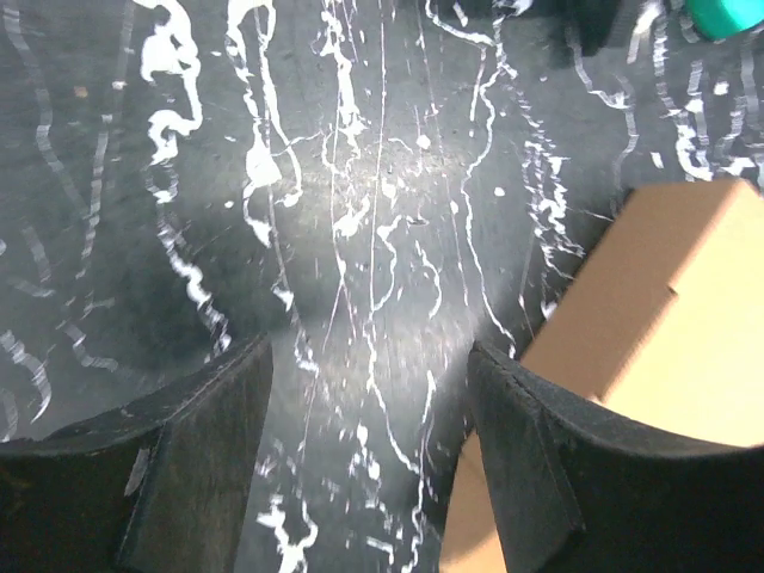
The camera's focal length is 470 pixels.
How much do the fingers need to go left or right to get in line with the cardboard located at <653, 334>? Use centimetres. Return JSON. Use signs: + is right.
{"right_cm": 12.6}

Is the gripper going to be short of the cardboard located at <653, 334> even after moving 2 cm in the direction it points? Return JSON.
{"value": true}

